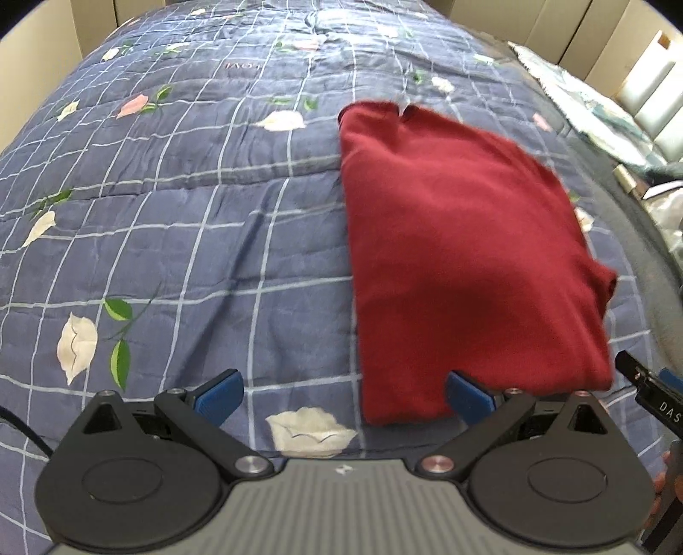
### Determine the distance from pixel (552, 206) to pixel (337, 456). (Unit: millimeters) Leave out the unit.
279

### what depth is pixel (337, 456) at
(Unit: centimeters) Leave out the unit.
16.8

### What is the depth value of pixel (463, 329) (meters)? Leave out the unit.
0.170

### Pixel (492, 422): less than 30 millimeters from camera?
nope

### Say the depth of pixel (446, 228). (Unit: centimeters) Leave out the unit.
18.4

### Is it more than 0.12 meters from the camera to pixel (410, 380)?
yep

